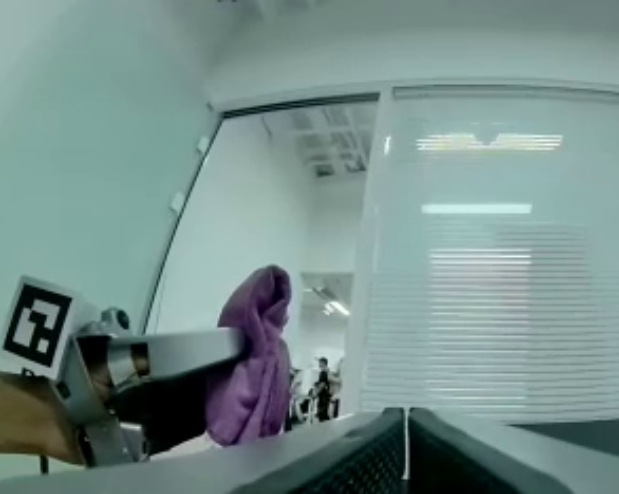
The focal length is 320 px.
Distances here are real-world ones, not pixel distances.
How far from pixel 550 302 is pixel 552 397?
0.29m

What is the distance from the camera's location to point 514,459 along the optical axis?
0.06m

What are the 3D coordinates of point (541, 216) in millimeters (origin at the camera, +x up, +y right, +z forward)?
(111, 780, 888)

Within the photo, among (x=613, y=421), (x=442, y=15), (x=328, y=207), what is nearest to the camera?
(x=613, y=421)

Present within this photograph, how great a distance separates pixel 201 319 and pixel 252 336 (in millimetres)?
1818

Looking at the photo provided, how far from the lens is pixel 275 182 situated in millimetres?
2758

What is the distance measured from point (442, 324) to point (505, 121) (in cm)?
93.3

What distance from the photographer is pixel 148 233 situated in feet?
4.54

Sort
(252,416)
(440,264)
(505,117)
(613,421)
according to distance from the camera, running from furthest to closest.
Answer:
(505,117), (440,264), (613,421), (252,416)

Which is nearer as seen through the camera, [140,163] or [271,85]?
[140,163]

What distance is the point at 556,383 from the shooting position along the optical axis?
658mm

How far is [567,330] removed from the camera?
2.310 feet

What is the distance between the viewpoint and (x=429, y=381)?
80.8cm

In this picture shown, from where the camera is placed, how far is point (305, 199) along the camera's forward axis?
3181 millimetres

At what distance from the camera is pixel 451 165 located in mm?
1114

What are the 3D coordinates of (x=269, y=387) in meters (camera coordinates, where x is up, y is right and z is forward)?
(-0.101, -0.032, 0.227)

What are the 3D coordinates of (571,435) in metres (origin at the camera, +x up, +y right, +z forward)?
(-0.503, 0.639, 0.558)

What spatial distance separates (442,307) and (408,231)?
0.967 feet

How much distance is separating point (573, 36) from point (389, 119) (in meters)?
1.27

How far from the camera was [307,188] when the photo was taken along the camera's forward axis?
3225mm

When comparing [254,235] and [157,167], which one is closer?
[157,167]

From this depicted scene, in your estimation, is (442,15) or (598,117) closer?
(598,117)

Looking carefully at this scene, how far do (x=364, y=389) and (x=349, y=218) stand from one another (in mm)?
2440
